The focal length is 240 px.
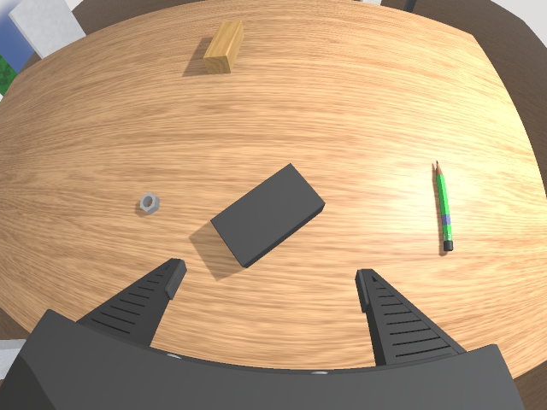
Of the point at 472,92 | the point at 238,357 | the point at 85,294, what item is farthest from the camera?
the point at 472,92

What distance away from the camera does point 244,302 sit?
20.7cm

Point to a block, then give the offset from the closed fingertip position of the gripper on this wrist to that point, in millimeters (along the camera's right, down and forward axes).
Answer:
[224, 48], offset (-66, -233, 175)

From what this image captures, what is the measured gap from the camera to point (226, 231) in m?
0.20

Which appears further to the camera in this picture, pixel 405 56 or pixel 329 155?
pixel 405 56

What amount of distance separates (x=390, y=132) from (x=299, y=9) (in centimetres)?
31.4

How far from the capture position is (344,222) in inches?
8.81

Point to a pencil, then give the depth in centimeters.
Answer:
[444,209], 21.1 centimeters

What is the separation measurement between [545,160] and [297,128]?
206.1 cm

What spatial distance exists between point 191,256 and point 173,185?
0.263 ft

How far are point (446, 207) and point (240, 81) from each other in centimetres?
29.2

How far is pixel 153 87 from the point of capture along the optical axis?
0.995 ft

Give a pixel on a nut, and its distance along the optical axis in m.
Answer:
(146,201), 0.240 m

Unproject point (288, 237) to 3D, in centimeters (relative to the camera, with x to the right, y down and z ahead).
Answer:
(1.4, 2.9, 22.1)

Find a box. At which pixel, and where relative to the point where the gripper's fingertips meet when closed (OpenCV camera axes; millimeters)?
[267, 215], offset (-2, -18, 108)

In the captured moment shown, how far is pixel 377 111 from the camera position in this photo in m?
0.26

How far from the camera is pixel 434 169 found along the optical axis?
9.23 inches

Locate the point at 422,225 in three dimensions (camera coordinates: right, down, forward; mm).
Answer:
(153, 22, 216)

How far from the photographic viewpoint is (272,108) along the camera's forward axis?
27.1 cm

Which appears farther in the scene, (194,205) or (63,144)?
(63,144)

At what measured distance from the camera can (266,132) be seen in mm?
261
